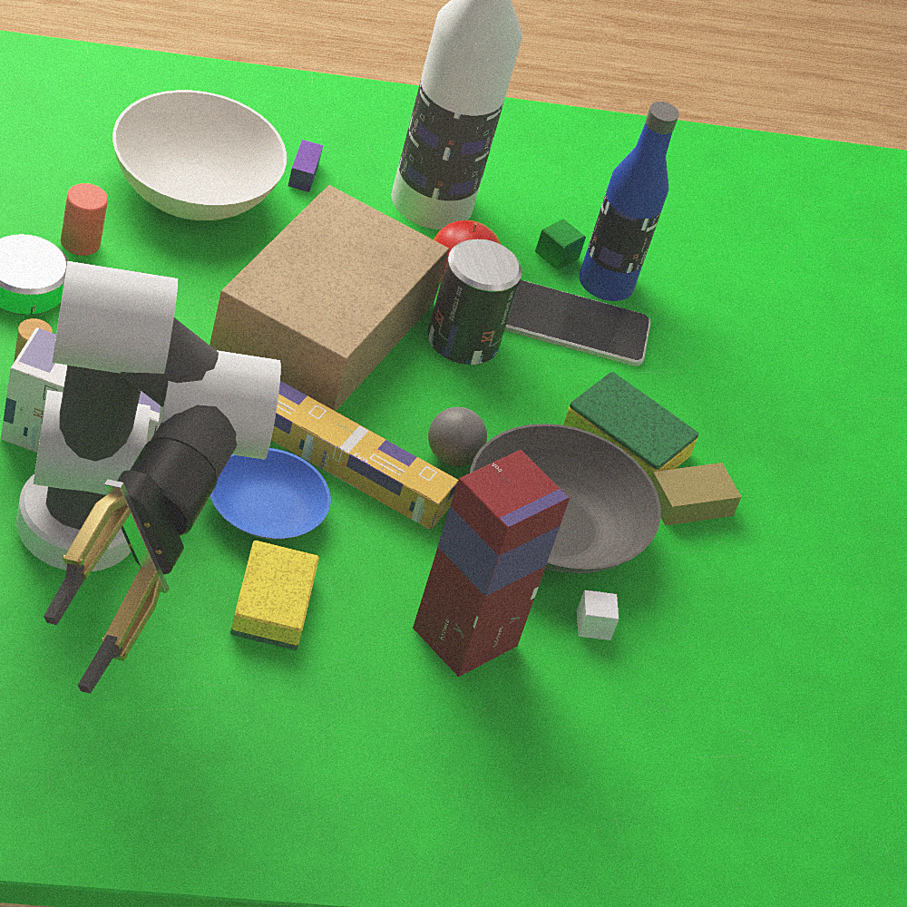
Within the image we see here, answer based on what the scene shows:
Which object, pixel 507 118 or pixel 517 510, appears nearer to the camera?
pixel 517 510

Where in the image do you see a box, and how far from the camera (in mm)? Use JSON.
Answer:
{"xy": [362, 458], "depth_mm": 2631}

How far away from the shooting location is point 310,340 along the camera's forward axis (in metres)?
2.670

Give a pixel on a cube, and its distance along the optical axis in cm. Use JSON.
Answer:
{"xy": [597, 615], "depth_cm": 256.3}

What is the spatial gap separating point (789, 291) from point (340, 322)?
0.555m

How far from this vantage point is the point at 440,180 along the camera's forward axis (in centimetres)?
289.3

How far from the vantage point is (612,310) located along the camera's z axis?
9.505 feet

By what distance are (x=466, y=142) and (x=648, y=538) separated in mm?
488

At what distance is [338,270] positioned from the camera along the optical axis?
9.008 ft

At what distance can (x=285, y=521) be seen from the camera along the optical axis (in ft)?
8.529

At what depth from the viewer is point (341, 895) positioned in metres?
2.325

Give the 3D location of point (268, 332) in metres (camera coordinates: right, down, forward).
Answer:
(-0.177, -0.116, 2.691)

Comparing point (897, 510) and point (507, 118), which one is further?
point (507, 118)

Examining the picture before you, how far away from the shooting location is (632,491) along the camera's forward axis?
268.8 centimetres

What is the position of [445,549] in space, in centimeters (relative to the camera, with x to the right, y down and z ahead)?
(-0.7, 8.4, 246.0)

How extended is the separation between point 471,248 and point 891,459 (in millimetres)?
480

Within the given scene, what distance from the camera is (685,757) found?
98.75 inches

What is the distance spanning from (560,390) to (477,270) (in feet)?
0.519
